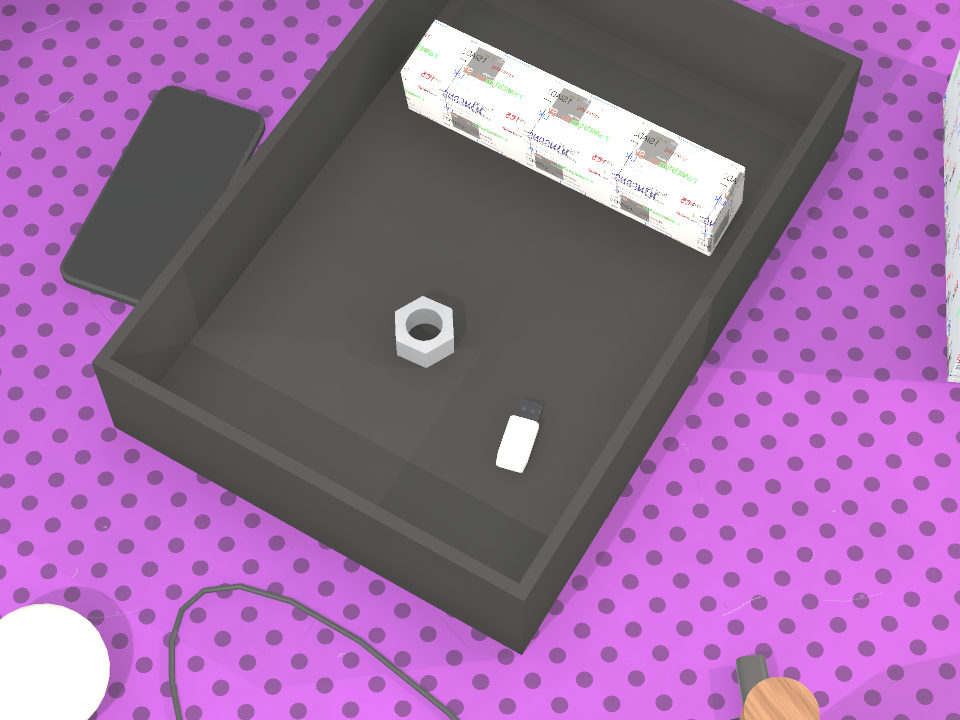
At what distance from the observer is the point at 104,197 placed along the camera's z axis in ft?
3.911

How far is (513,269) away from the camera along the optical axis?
1174 mm

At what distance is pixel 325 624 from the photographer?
107.2 cm

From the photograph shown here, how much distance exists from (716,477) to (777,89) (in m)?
0.247

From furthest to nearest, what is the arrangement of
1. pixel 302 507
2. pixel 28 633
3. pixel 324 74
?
pixel 324 74
pixel 302 507
pixel 28 633

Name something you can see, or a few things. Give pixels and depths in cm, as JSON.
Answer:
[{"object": "nut", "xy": [424, 315], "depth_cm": 114.9}, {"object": "ball", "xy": [50, 664], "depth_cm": 99.7}]

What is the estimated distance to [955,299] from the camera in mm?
1137

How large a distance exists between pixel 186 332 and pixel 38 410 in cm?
9.2

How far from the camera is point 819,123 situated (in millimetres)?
1134

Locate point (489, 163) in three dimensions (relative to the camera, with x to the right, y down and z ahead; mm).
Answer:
(6, -116, 1209)

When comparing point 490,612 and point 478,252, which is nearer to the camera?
point 490,612

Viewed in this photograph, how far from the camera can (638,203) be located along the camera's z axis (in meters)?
1.167

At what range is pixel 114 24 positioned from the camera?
1.263 meters

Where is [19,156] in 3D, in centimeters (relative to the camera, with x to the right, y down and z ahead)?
(-27.3, -12.1, 121.6)

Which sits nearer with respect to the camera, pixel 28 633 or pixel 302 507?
pixel 28 633

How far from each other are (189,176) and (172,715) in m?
0.326

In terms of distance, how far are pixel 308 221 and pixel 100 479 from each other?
0.196m

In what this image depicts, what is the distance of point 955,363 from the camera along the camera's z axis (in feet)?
3.681
